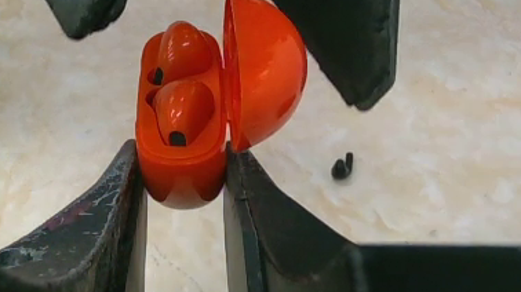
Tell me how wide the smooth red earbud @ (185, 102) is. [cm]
about 1.3cm
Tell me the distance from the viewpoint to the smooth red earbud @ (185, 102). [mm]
about 115mm
